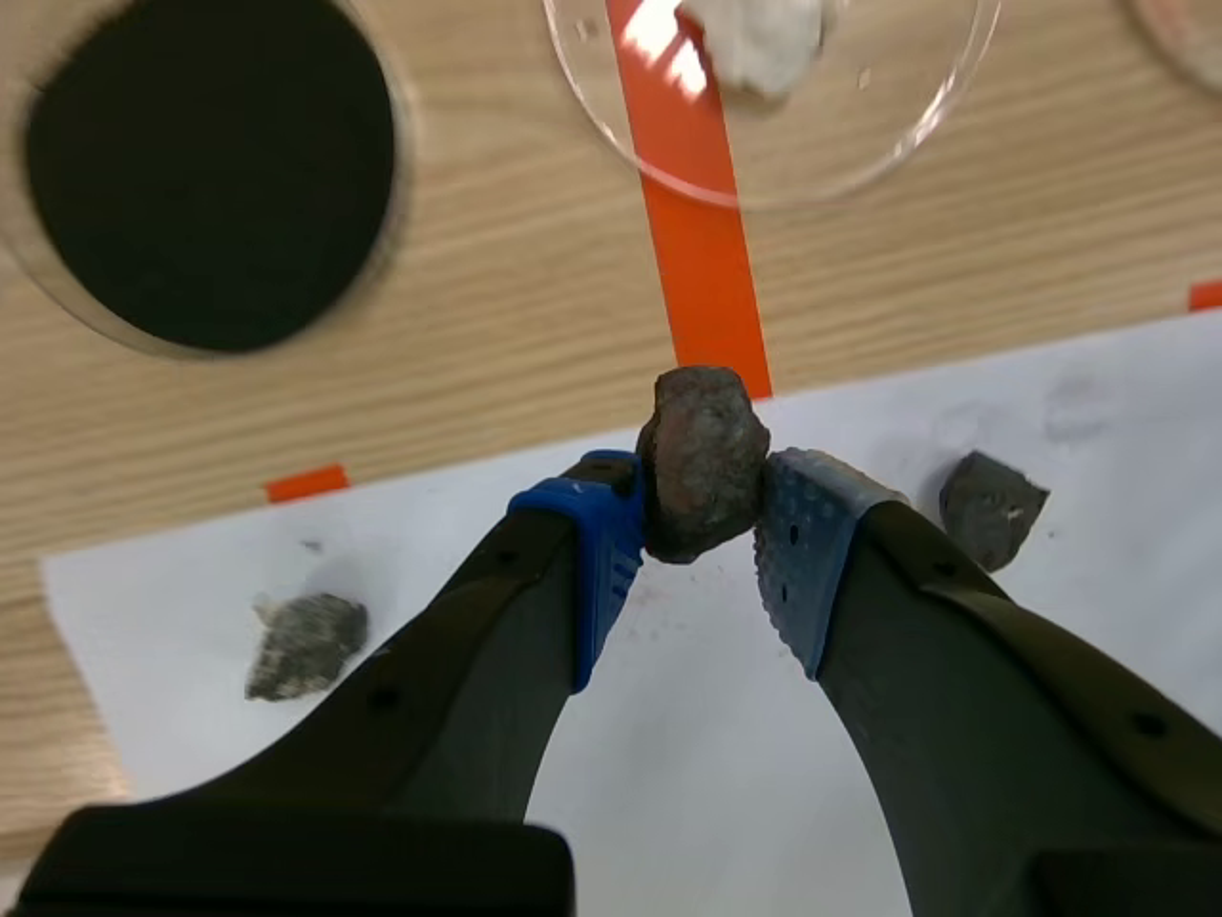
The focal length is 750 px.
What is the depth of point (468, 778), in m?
0.08
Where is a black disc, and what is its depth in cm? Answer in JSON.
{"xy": [201, 165], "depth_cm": 16.0}
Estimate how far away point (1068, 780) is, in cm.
7.0
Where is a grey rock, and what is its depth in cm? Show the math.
Position in the image: (306, 644)
Opposite edges: (303, 697), (312, 592)
Size in the image = sqrt((312 - 303)^2 + (697 - 592)^2) = 105 px
Real size ≈ 2.5 cm
Depth = focal length * real size / size in the image = 750 * 2.5 / 105 = 17.9 cm
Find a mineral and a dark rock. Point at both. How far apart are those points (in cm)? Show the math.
Mineral: at (703, 455), depth ≈ 13.6 cm
Dark rock: at (991, 507), depth ≈ 16.2 cm
Offset in the image plane ≈ 6.7 cm
Depth offset = 16.2 - 13.6 = 2.6 cm
Total distance = sqrt(offset in the image plane^2 + depth offset^2) = sqrt(6.7^2 + 2.6^2) = 7.2 cm
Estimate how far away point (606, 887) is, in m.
0.20
